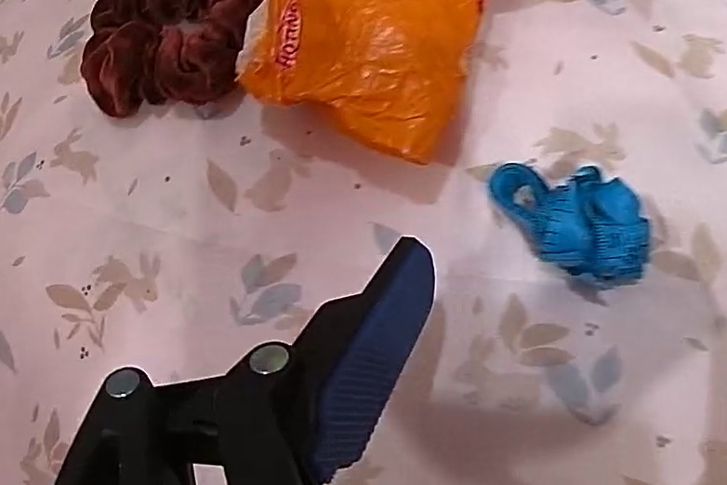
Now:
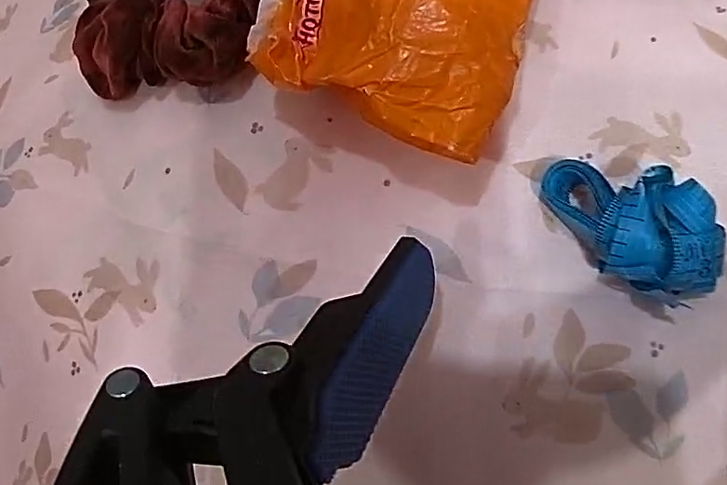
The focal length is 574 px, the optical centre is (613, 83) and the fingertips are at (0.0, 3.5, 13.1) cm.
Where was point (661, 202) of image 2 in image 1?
[589, 197]
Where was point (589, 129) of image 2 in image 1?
[534, 138]
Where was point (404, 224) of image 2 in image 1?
[374, 222]
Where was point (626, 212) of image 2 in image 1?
[557, 205]
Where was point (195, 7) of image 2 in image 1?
[190, 35]
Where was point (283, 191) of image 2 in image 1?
[268, 194]
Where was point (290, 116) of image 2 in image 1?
[274, 130]
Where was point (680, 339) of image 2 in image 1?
[612, 320]
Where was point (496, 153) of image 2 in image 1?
[450, 158]
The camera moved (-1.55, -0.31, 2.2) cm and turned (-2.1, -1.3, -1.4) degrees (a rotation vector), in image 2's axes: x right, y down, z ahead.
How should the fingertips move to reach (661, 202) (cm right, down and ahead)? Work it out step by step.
Same point in image 1: (589, 197)
Lens distortion: small
Corrected for the turn = (589, 197) rotated by (2.1, 1.3, 1.4) degrees = (600, 175)
Shift in x = 600 - 661 = -61 px
Pixels from centre = 600 - 613 = -13 px
Depth = (focal length * move right - pixels from centre * move ahead) / shift = (574 * (-1.55) - (-13) * 2.2) / (-61) = (-889.7 - (-28.6)) / (-61) = -861.1 / (-61) = 14.1 cm
Right of the camera = (x - centre x) * depth / focal length = (661 - 613) * 14.1 / 574 = 1.2 cm
Down from the camera = (y - centre y) * depth / focal length = (202 - 83) * 14.1 / 574 = 2.9 cm
From the fingertips = (right, down, depth) - fingertips = (1.2, 2.9, 14.1) - (0.0, 3.5, 13.1) = (1.2, -0.6, 1.0) cm
Would the fingertips close on that exact spot? maybe
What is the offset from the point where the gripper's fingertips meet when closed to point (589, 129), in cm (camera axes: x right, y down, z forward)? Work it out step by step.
Same point in image 1: (534, 138)
Lens distortion: small
Corrected for the turn = (534, 138) rotated by (2.1, 1.3, 1.4) degrees = (546, 115)
Shift in x = 546 - 589 = -43 px
Pixels from centre = 546 - 613 = -67 px
Depth = (focal length * move right - pixels from centre * move ahead) / shift = (574 * (-1.55) - (-67) * 2.2) / (-43) = (-889.7 - (-147.4)) / (-43) = -742.3 / (-43) = 17.3 cm
Right of the camera = (x - centre x) * depth / focal length = (589 - 613) * 17.3 / 574 = -0.7 cm
Down from the camera = (y - centre y) * depth / focal length = (129 - 83) * 17.3 / 574 = 1.4 cm
From the fingertips = (right, down, depth) - fingertips = (-0.7, 1.4, 17.3) - (0.0, 3.5, 13.1) = (-0.7, -2.1, 4.2) cm
Would the fingertips close on that exact spot? no
